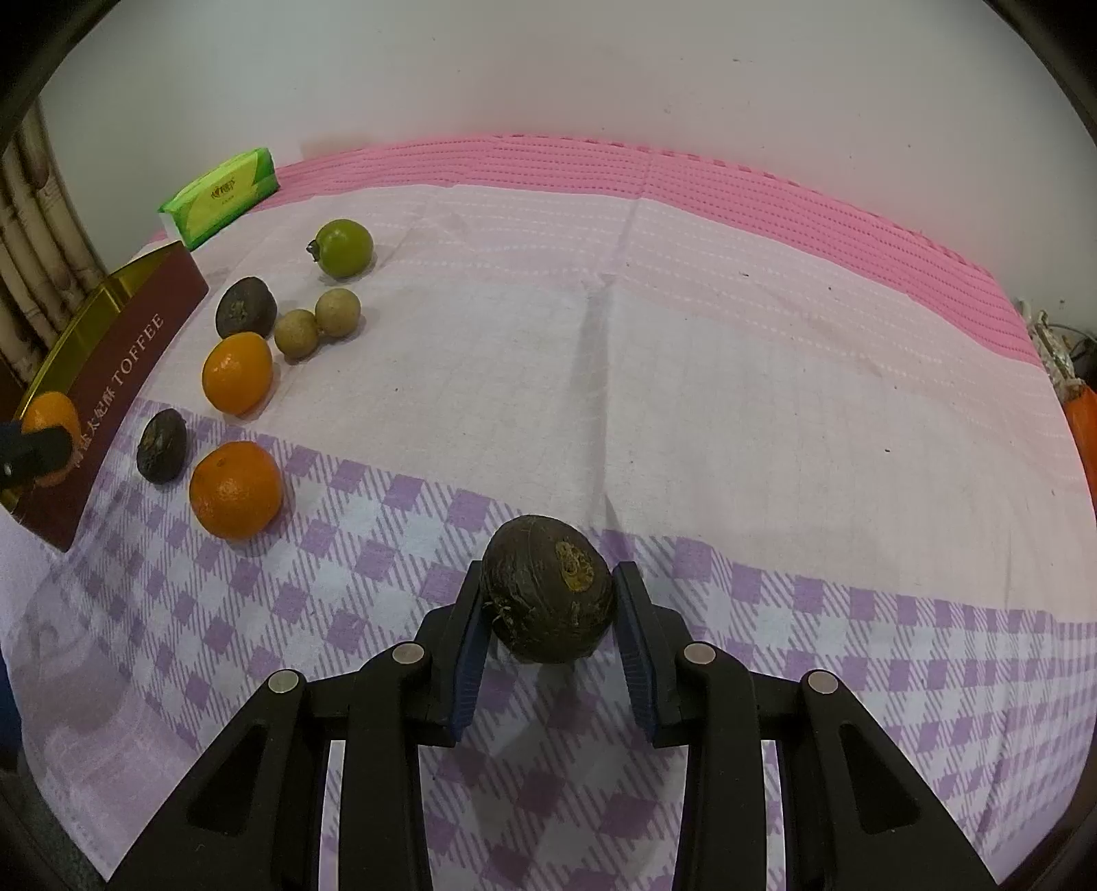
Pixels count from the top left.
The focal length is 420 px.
Operator: What distance separates the dark fruit near column 546, row 589 from the camera, in millimeters?
Robot: Close to 98 millimeters.
Operator: How far should the jaws open to grab the dark fruit near column 546, row 589, in millimeters?
Robot: 32 millimeters or so.
Operator: How far is the green fruit near column 341, row 245 from where the picture was taken, in millimeters?
Robot: Close to 193 millimeters.
